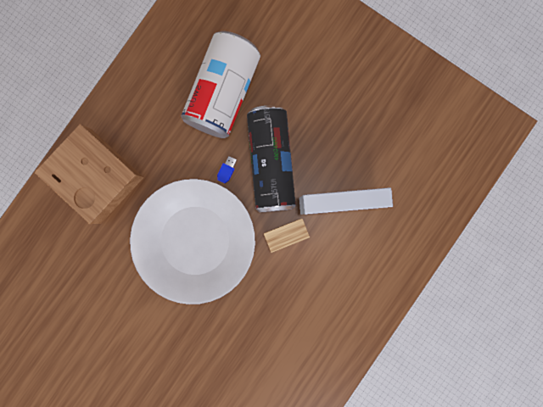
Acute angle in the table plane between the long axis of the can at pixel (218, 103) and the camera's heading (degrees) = 23°
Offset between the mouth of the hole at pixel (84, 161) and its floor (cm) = 0.3 centimetres
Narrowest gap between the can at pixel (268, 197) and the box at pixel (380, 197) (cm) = 0.7 centimetres
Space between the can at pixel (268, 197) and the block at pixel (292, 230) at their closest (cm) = 1.6 centimetres
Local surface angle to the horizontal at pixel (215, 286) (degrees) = 30°
